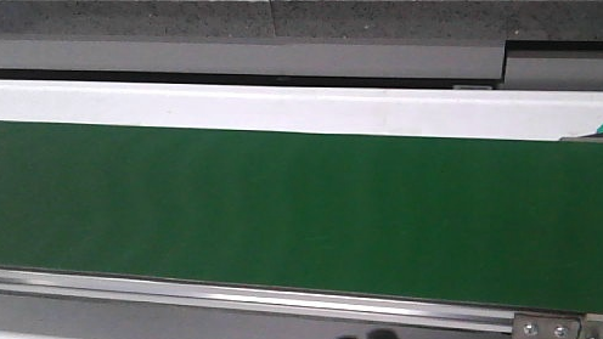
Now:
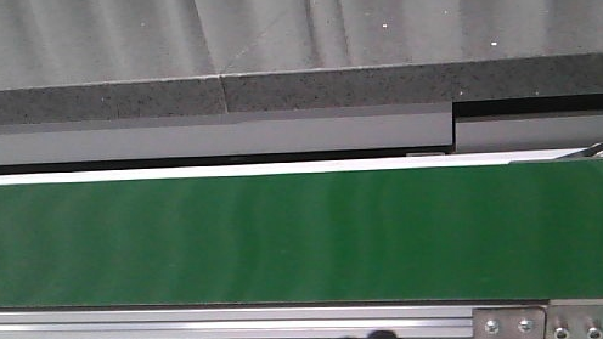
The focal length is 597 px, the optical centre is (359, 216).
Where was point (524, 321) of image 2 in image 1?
[560, 328]
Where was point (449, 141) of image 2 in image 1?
[498, 75]
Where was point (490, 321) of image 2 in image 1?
[529, 325]
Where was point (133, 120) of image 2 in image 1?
[180, 37]
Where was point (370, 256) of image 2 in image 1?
[421, 245]
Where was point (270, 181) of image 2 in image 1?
[324, 141]
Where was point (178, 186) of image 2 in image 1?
[235, 140]
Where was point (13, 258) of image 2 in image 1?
[92, 215]
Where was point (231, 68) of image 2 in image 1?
out of view
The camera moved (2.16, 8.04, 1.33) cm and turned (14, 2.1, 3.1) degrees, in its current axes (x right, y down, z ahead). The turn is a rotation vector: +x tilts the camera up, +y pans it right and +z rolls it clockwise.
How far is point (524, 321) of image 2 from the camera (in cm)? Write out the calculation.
Same point in image 1: (560, 328)
Lens distortion: small
Corrected for the turn = (560, 328) rotated by (-14, -2.1, -3.1) degrees = (561, 475)
Parallax in y = 475 − 321 = 154 px
Pixels from centre = 475 − 216 = 259 px
Depth = (focal length × move down − pixels from centre × move ahead) / parallax = (597 × 8.04 − 259 × 1.33) / 154 = (4799.88 − 344.47) / 154 = 4455.41 / 154 = 28.9 cm
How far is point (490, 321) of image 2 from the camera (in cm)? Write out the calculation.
Same point in image 1: (529, 325)
Lens distortion: small
Corrected for the turn = (529, 325) rotated by (-14, -2.1, -3.1) degrees = (528, 474)
Parallax in y = 474 − 321 = 153 px
Pixels from centre = 474 − 216 = 258 px
Depth = (focal length × move down − pixels from centre × move ahead) / parallax = (597 × 8.04 − 258 × 1.33) / 153 = (4799.88 − 343.14) / 153 = 4456.74 / 153 = 29.1 cm
